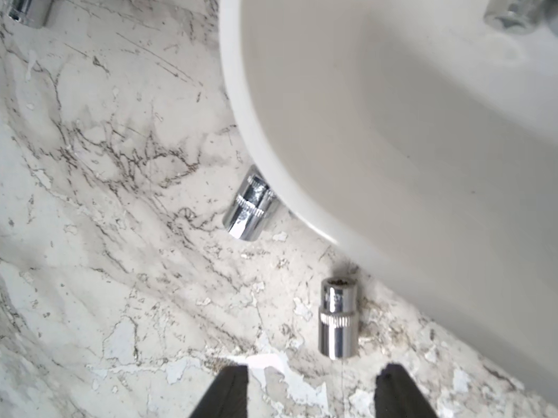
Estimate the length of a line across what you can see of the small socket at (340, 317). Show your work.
Real span ~ 1.5 cm
Endpoints: (318, 316), (358, 318)
Apparent span = sqrt((358 - 318)**2 + (318 - 316)**2) = 40 px
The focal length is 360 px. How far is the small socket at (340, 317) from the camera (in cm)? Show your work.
Depth = focal length * real span / apparent span = 360 * 1.5 / 40 = 13.5 cm
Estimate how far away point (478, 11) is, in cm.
11.7
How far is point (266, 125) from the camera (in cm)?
7.8
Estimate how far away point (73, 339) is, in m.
0.20
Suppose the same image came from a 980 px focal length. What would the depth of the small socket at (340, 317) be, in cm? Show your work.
Depth = focal length * real span / apparent span = 980 * 1.5 / 40 = 36.8 cm
